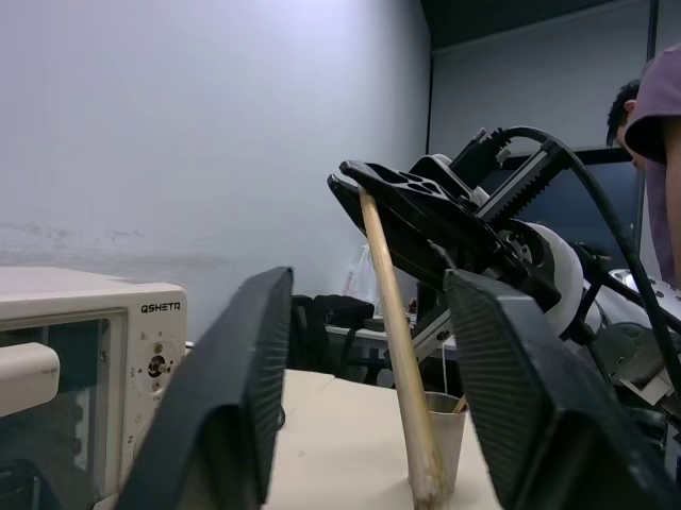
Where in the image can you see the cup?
(445, 438)

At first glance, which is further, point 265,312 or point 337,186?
point 337,186

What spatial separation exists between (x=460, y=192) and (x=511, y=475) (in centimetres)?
17.1

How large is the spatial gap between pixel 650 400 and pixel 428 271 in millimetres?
162

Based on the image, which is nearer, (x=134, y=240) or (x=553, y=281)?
(x=553, y=281)

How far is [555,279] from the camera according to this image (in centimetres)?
20.0

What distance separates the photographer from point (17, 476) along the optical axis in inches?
9.84

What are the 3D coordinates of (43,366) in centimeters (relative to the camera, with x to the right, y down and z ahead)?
(-16.6, 6.1, 23.2)

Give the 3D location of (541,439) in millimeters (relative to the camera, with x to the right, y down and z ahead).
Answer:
(33, 29, 67)

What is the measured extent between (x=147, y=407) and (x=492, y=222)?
0.926 feet

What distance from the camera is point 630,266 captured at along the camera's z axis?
0.669ft

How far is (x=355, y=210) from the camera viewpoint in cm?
16.2

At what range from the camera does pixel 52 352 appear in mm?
242

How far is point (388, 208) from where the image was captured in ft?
0.534

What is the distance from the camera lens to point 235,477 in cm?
6.7

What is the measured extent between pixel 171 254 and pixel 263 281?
2.859 ft

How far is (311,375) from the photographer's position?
80.6cm

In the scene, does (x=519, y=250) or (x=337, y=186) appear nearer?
(x=337, y=186)
